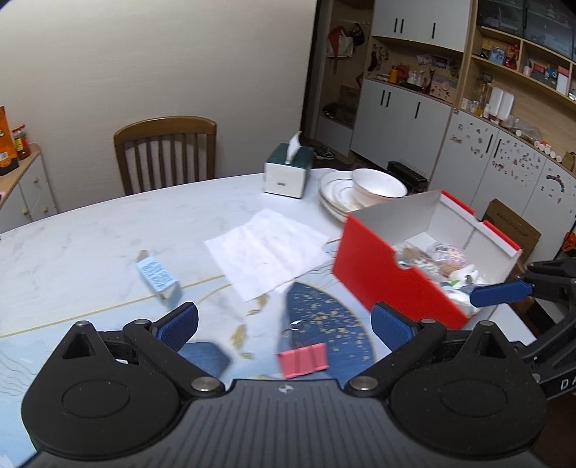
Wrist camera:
**Question:** does pixel x=193, y=120 exceed 2000 millimetres in distance from the camera
(yes/no)
**Answer:** no

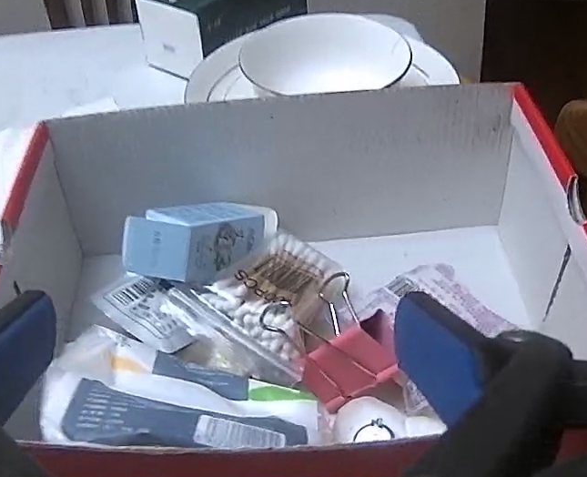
**Question:** does pixel x=494, y=262 exceed 570 millimetres in distance from the camera
(yes/no)
**Answer:** no

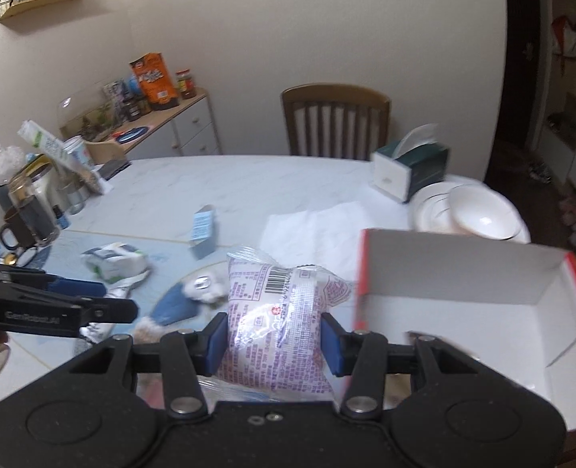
**Question:** does pixel x=222, y=226 exceed 400 millimetres in distance from the camera
(yes/no)
**Answer:** yes

